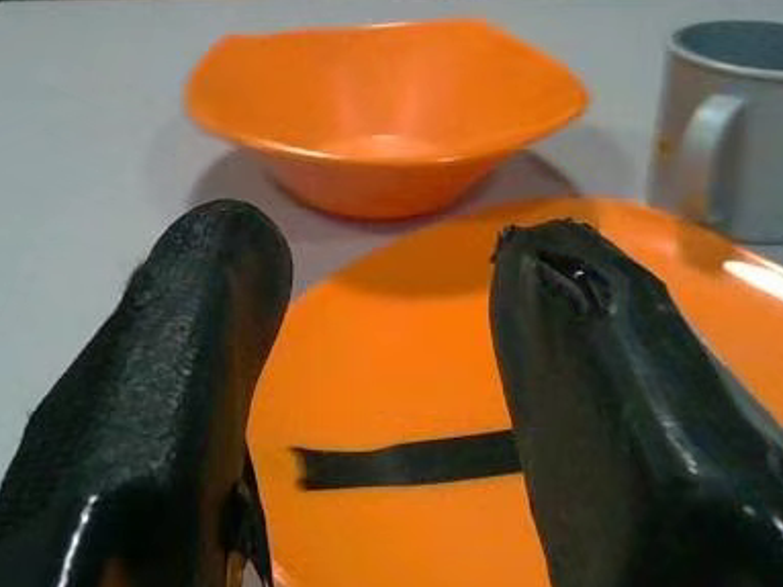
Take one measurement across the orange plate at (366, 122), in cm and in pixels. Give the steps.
Physical span ~ 16.2 cm
Edges: (215, 134), (585, 106)
Span in pixels = sqrt((585 - 215)**2 + (134 - 106)**2) = 371 px
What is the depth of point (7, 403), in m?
0.288
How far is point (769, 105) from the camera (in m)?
0.331
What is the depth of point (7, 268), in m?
0.368
